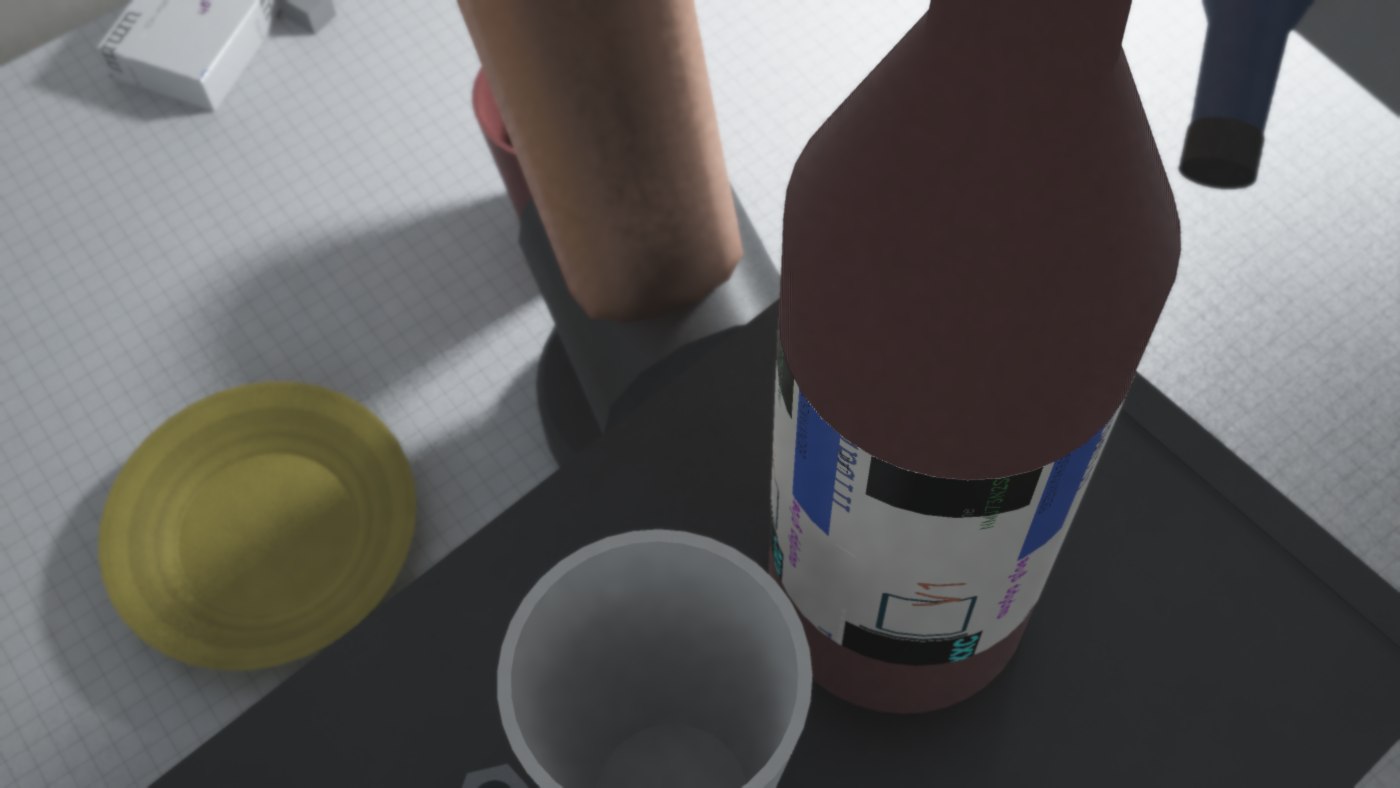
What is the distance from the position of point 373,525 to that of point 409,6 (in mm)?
355

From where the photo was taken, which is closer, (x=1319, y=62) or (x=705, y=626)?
(x=705, y=626)

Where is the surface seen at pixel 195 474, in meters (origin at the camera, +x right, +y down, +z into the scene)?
(-0.261, 0.042, 0.833)

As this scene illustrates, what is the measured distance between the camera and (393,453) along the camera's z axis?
2.702 ft

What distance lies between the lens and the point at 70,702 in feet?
2.568

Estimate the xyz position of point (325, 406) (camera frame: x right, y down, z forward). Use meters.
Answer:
(-0.195, 0.007, 0.840)

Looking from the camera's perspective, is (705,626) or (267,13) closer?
(705,626)

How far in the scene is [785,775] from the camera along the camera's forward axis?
0.446 m

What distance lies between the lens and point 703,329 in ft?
2.262

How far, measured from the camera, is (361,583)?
79.5cm

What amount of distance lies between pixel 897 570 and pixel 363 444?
513 mm

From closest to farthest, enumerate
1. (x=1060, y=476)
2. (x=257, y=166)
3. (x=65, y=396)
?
(x=1060, y=476) → (x=65, y=396) → (x=257, y=166)

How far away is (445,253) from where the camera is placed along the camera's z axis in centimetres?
90.6

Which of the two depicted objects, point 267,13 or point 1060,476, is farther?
point 267,13

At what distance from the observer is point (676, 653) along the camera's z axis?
41.2 centimetres

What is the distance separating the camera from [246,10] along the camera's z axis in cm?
96.0

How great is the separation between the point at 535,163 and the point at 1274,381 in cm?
44.9

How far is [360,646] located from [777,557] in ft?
0.424

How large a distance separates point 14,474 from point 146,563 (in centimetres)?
10.0

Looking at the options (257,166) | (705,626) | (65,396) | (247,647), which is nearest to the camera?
(705,626)

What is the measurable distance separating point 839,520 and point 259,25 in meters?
0.725

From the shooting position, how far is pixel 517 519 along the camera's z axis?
0.486 meters

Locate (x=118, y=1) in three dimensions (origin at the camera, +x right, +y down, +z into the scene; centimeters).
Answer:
(-50.8, -34.3, 140.9)
